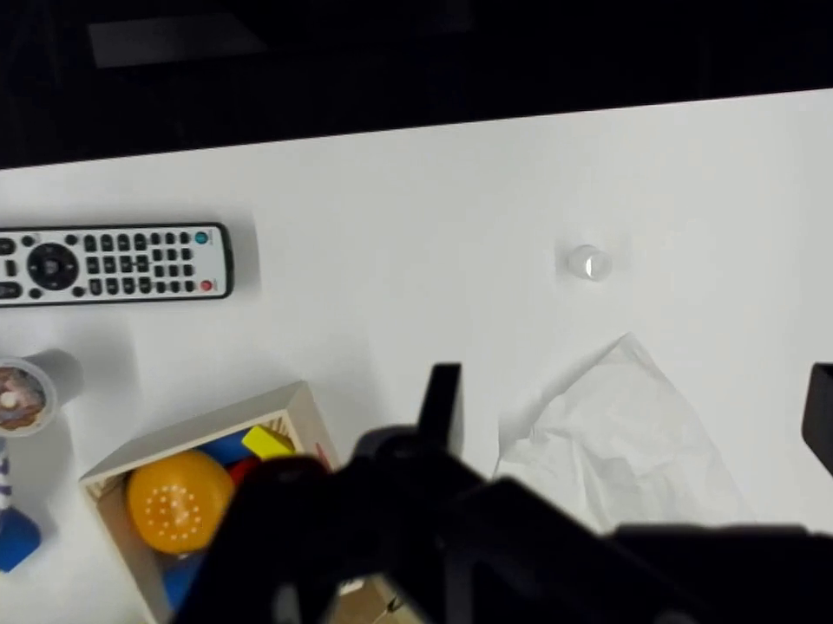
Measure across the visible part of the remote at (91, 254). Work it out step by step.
Physical span ≈ 4.9 cm
Edge pixels: (90, 226), (93, 302)
Span in the image = √((93 − 90)² + (302 − 226)²) = 76 px
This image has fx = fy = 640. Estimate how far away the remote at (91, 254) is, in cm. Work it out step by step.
Distance = focal length × physical span / span in the image = 640 × 4.9 / 76 = 41.3 cm
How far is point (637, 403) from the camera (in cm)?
49.8
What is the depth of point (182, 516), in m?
0.41
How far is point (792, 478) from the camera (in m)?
0.53
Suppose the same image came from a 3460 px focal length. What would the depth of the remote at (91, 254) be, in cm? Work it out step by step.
Distance = focal length × physical span / span in the image = 3460 × 4.9 / 76 = 223.1 cm
